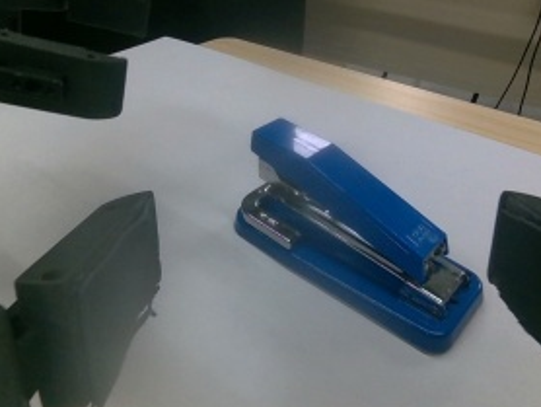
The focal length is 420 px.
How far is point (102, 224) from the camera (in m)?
0.079
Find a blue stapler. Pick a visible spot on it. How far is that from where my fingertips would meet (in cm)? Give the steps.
Where the fingertips would meet: pixel (319, 210), depth ~ 11.2 cm
Blue stapler: pixel (324, 219), depth ~ 21.7 cm
Ahead = object depth - fingertip depth = 21.7 - 11.2 = 10.5 cm
Right of the fingertips ~ 1.1 cm
Down from the fingertips ~ 1.0 cm
Straight-line distance = sqrt(ahead**2 + right**2 + down**2) = sqrt(10.5**2 + 1.1**2 + 1.0**2) = 10.6 cm
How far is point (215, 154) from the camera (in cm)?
31.7
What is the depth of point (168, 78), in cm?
43.8
